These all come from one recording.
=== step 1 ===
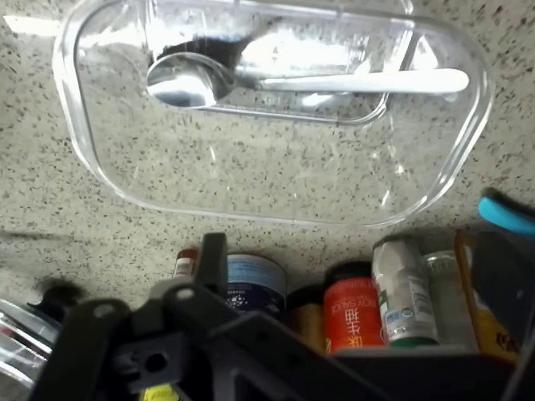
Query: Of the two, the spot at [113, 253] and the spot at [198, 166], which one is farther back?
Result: spot at [113, 253]
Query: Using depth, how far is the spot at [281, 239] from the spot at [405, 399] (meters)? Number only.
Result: 0.330
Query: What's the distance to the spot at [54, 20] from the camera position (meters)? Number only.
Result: 0.271
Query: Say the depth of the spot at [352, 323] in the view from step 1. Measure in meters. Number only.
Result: 0.390
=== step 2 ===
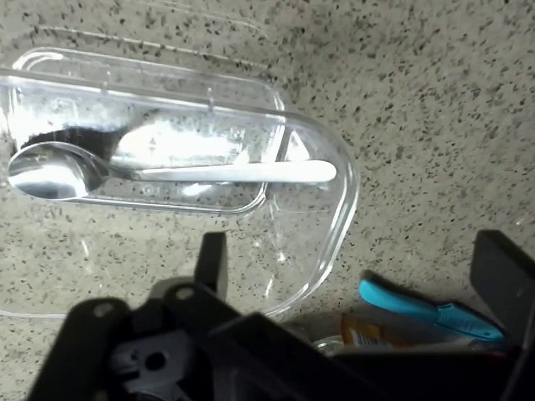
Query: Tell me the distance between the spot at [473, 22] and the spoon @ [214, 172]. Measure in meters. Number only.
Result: 0.177
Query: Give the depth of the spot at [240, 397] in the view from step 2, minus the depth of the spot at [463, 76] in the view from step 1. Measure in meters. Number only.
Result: -0.103
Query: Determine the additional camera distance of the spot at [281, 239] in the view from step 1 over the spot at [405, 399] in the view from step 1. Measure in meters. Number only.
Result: 0.330
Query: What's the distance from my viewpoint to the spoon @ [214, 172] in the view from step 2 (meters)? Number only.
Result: 0.292
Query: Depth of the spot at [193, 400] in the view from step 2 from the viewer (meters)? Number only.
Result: 0.110
